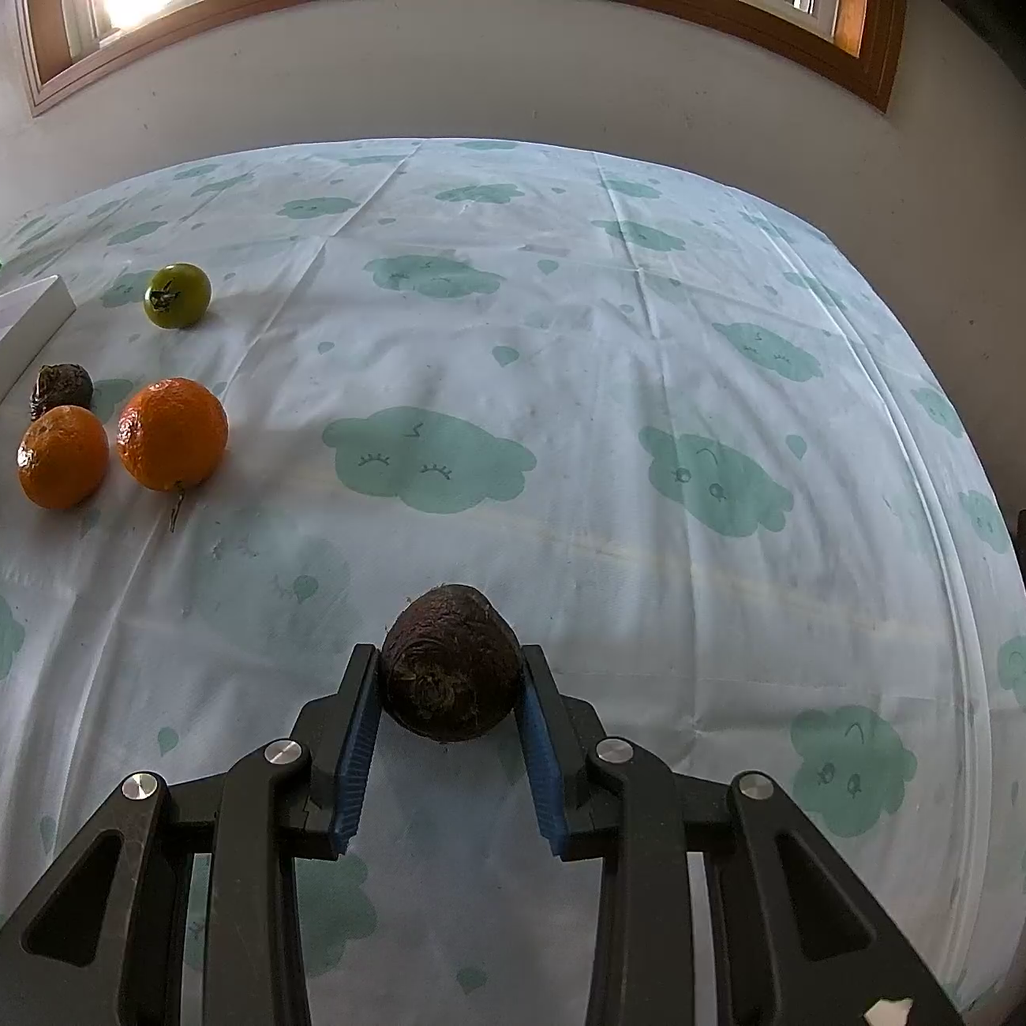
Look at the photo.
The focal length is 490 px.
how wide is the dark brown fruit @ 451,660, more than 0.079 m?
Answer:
No
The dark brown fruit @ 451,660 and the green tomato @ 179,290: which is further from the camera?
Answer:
green tomato
